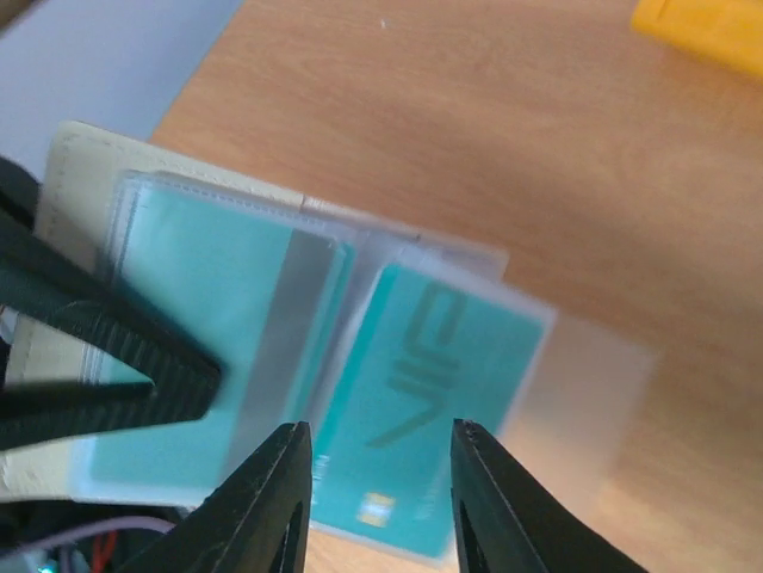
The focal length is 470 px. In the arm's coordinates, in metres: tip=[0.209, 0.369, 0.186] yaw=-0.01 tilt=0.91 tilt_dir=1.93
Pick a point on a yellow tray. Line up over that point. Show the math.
Yellow tray: at (721, 30)
Where the gripper would land: (456, 456)
Error right in the image ~ 0.126 m
Error up in the image ~ 0.204 m
Image right, in the arm's axes = (cos(yaw), sin(yaw)) = (cos(-0.01), sin(-0.01)) = (1.000, -0.010)
Image up, in the arm's axes = (-sin(yaw), cos(yaw)) = (0.010, 1.000)
Move = error right * image right + error up * image up = 0.126 * (1.000, -0.010) + 0.204 * (0.010, 1.000) = (0.128, 0.203) m
Goal = tip + move = (0.209, 0.369) + (0.128, 0.203) = (0.337, 0.572) m
Length of the move = sqrt(0.128**2 + 0.203**2) = 0.240 m
Lined up before the move (within 0.02 m)? 0.240 >= 0.02, so no
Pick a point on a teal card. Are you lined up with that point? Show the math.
Teal card: at (441, 355)
Where the gripper would land: (456, 456)
Error right in the image ~ 0.001 m
Error up in the image ~ 0.028 m
Image right, in the arm's axes = (cos(yaw), sin(yaw)) = (cos(-0.01), sin(-0.01)) = (1.000, -0.010)
Image up, in the arm's axes = (-sin(yaw), cos(yaw)) = (0.010, 1.000)
Move = error right * image right + error up * image up = 0.001 * (1.000, -0.010) + 0.028 * (0.010, 1.000) = (0.001, 0.028) m
Goal = tip + move = (0.209, 0.369) + (0.001, 0.028) = (0.210, 0.397) m
Length of the move = sqrt(0.001**2 + 0.028**2) = 0.028 m
Lined up (within 0.02 m)? 0.028 >= 0.02, so no
